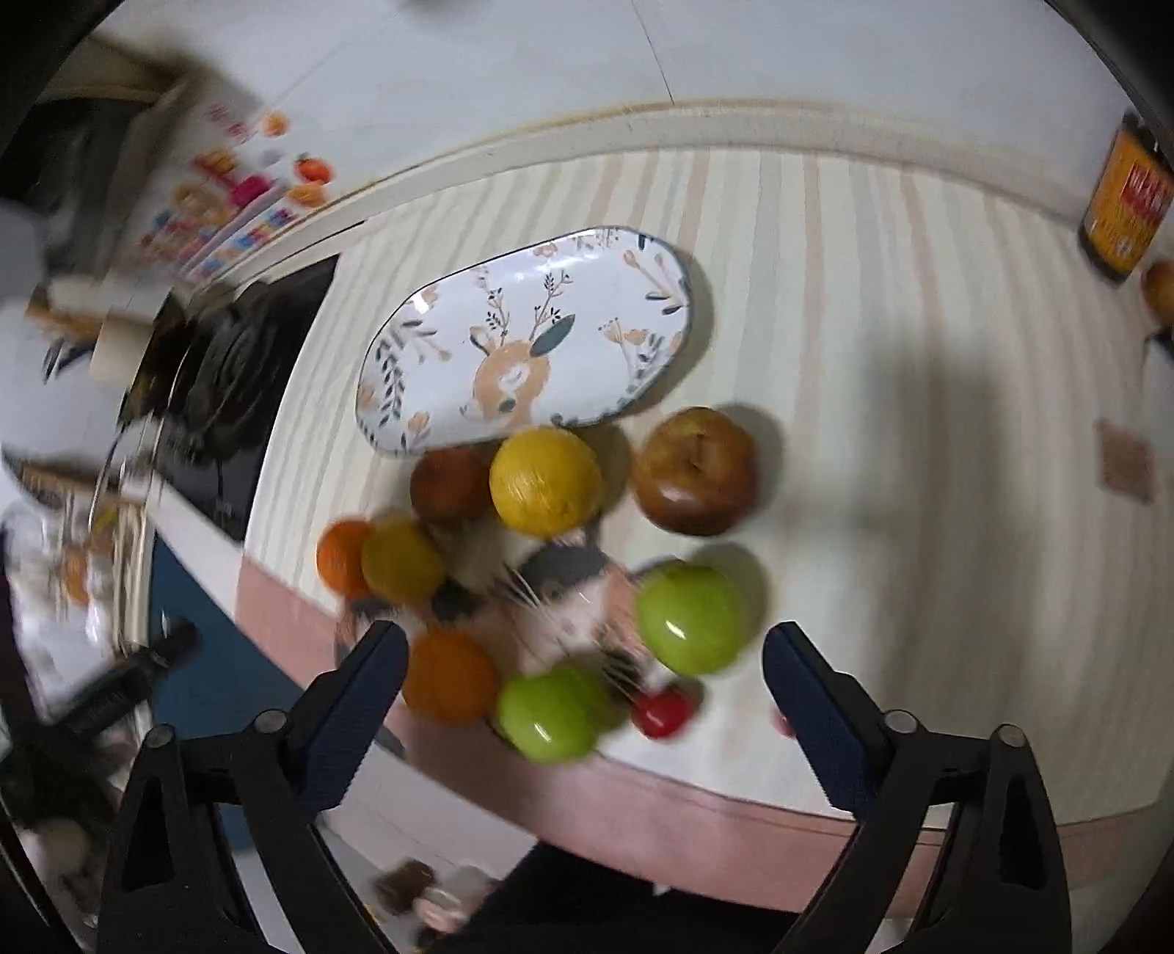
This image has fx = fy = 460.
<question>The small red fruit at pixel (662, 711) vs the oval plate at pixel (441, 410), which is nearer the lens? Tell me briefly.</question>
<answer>Going with the small red fruit.</answer>
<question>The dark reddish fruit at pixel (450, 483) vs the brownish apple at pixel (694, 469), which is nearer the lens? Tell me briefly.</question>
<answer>Going with the brownish apple.</answer>
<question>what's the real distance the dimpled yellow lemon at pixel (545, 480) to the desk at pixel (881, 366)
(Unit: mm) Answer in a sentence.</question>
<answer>They're about 211 millimeters apart.</answer>
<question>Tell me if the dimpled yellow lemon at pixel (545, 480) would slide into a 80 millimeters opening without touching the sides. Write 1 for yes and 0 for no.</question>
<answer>1</answer>
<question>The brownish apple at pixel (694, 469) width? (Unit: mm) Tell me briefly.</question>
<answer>roughly 62 millimeters</answer>
